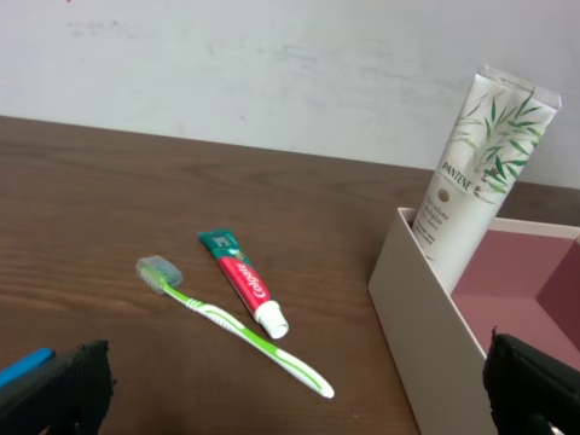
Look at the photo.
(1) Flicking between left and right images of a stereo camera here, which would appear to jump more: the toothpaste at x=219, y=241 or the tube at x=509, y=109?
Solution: The tube
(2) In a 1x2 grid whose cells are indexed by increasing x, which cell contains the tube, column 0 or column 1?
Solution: Column 1
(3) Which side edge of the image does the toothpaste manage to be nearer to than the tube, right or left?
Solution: Left
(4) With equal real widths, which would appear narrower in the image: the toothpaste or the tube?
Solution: The toothpaste
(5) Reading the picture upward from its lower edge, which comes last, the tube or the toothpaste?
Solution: The tube
